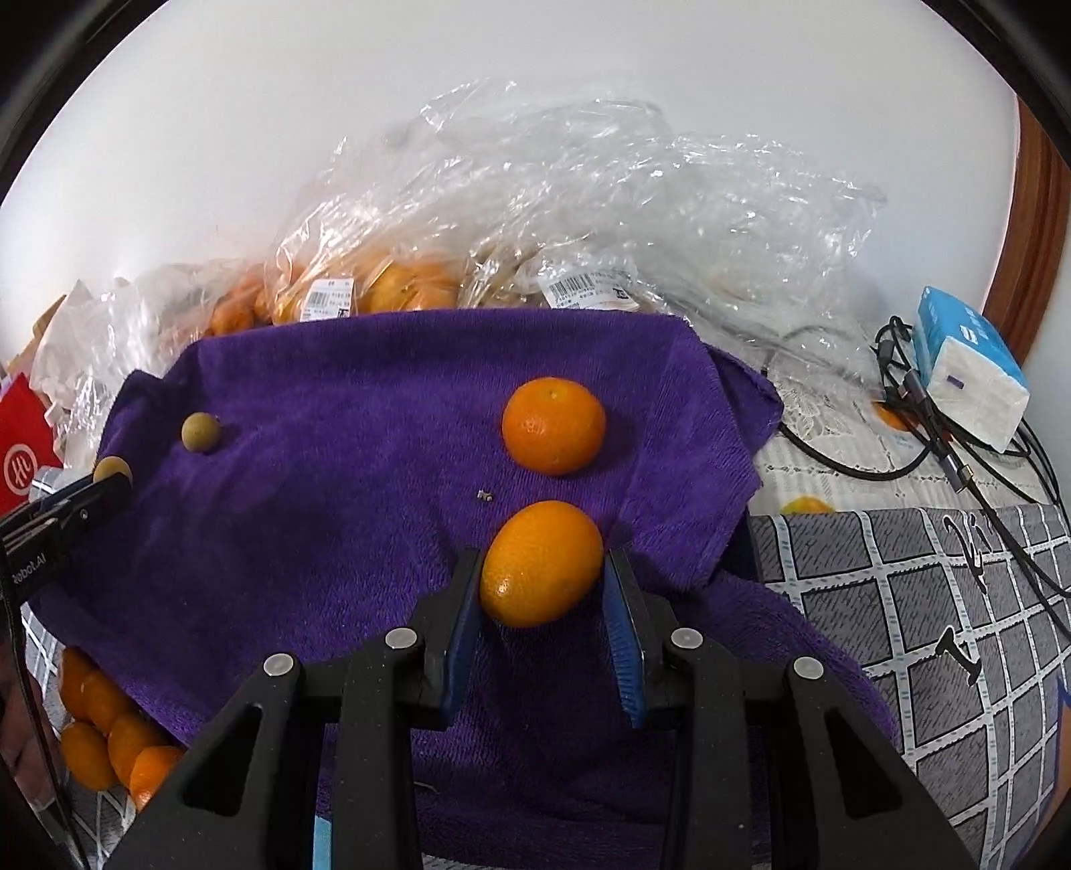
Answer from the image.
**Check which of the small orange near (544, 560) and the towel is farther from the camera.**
The towel.

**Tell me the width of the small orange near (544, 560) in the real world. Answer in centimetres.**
About 2.9 centimeters.

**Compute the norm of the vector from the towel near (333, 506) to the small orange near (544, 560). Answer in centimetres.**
About 10.2 centimeters.

